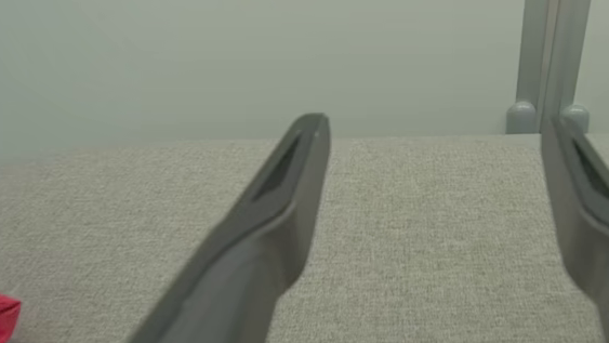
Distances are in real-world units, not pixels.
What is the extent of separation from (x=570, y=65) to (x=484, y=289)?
0.48m

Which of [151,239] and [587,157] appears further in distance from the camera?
[151,239]

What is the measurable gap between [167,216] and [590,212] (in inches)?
11.43

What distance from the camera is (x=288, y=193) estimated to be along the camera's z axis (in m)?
0.08

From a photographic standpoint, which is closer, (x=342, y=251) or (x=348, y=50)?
(x=342, y=251)

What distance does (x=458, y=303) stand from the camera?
0.24 m

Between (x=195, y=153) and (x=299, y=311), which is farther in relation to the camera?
(x=195, y=153)

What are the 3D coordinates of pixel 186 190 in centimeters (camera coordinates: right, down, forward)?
(-7.2, 1.1, 36.0)

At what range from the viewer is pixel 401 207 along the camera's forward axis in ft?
1.02

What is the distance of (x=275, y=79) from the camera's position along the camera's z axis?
2.307 ft

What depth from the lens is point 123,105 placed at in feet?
2.49

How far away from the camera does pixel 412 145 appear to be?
0.39 m

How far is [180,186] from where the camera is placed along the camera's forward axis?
36.7 centimetres

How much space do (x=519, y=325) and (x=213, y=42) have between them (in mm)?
554

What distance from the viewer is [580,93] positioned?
63.5 centimetres

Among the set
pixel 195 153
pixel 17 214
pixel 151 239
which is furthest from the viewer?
pixel 195 153

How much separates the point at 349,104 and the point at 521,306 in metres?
0.49

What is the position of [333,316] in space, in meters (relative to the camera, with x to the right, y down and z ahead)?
(0.014, 0.065, 0.252)

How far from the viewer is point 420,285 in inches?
10.19

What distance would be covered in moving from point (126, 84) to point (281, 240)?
0.71 m

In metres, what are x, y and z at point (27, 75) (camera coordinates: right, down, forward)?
(-0.351, -0.128, 0.754)

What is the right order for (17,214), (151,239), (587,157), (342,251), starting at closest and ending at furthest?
(587,157), (342,251), (151,239), (17,214)

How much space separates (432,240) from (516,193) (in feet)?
0.23
